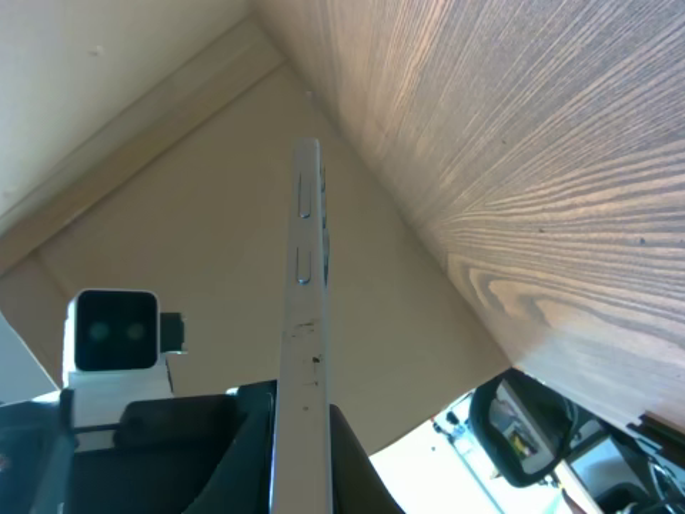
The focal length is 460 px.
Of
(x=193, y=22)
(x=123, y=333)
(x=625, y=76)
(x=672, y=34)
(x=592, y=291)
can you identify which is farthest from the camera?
(x=193, y=22)

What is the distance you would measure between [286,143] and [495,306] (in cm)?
45.6

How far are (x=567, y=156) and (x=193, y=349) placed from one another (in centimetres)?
71.6

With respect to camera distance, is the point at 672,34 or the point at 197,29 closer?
the point at 672,34

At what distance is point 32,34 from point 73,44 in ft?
0.214

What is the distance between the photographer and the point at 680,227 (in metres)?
0.229

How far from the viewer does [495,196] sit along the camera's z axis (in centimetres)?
39.6

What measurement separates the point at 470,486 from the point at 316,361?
7.593 feet

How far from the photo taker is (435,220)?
0.626 meters

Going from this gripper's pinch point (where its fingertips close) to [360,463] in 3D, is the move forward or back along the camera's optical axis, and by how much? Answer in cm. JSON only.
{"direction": "back", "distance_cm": 2.6}

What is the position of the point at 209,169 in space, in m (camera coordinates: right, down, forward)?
(-0.249, -0.163, 0.840)

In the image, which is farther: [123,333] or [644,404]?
[644,404]

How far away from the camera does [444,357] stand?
30.77 inches

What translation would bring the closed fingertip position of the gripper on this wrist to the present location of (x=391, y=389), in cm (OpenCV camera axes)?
(8.9, 18.4, 68.3)

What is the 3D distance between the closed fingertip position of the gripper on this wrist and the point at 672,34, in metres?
0.181

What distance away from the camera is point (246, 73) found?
842 millimetres

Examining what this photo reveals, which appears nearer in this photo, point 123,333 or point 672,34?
point 672,34

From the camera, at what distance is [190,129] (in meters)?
0.838

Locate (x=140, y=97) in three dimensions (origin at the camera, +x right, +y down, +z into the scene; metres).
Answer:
(-0.379, -0.299, 0.833)

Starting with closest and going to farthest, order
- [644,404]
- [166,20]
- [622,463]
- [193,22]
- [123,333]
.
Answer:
[123,333] < [644,404] < [166,20] < [193,22] < [622,463]

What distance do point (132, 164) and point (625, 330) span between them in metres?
0.808

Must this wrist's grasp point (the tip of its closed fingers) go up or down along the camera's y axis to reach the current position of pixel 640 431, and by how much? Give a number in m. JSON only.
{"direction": "down", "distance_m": 0.116}

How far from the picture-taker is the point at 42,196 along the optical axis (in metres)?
0.837

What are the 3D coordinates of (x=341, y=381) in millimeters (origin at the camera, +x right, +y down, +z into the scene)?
(-3, 208, 776)

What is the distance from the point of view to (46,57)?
600 mm

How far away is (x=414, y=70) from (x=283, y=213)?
1.618 feet

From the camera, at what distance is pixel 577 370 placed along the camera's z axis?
1.698 feet
